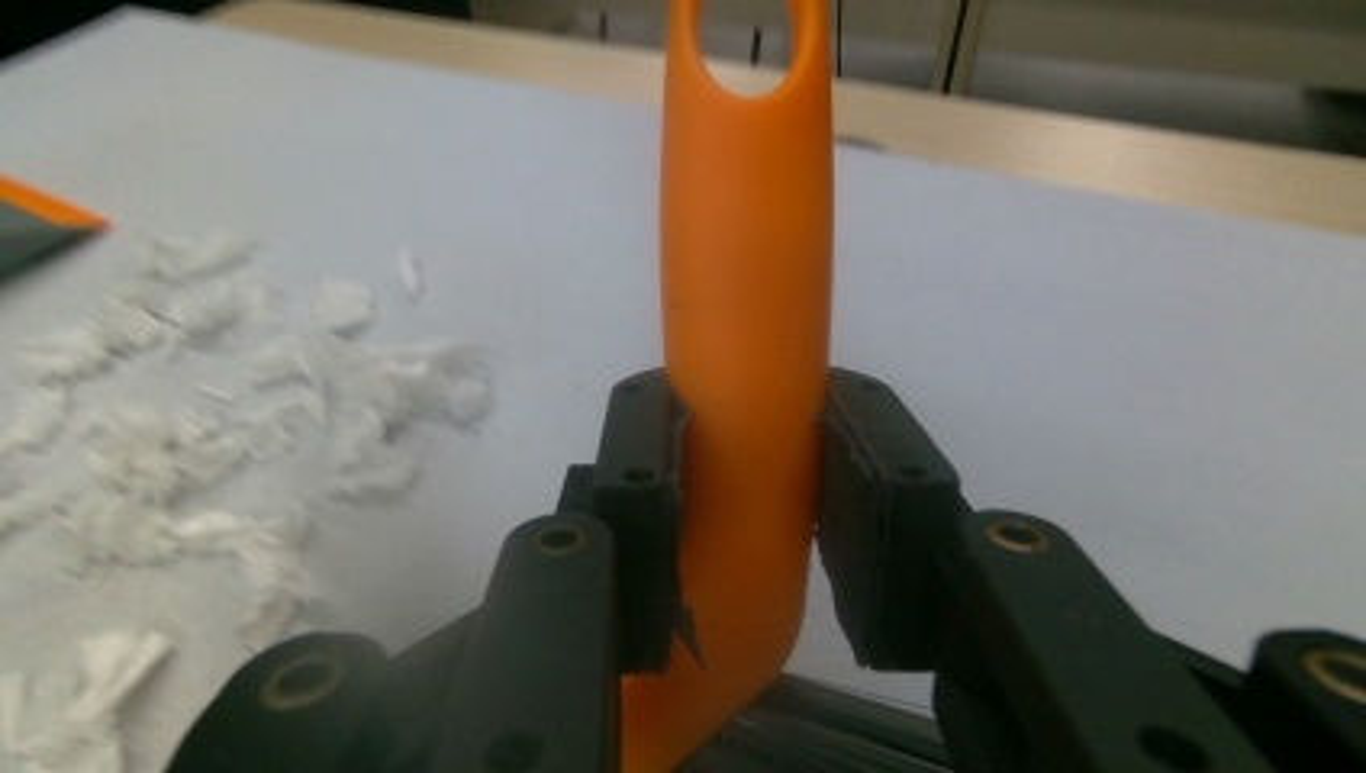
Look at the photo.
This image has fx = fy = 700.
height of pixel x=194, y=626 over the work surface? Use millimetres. 0
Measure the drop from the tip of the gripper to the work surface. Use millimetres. 91
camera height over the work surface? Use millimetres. 180
